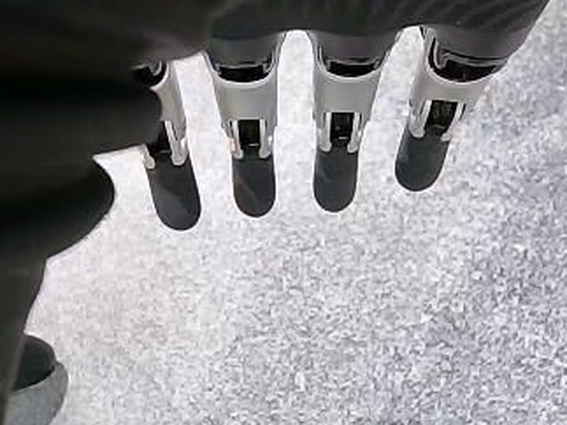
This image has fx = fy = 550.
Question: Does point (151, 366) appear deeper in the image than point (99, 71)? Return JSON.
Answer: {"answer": true}

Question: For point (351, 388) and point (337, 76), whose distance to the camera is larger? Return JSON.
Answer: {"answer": "point (351, 388)"}

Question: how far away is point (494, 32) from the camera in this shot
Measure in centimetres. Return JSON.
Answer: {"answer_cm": 12.3}

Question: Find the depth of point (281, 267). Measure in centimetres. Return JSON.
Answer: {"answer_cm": 60.2}

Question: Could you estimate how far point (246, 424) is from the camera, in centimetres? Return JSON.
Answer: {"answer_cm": 52.9}

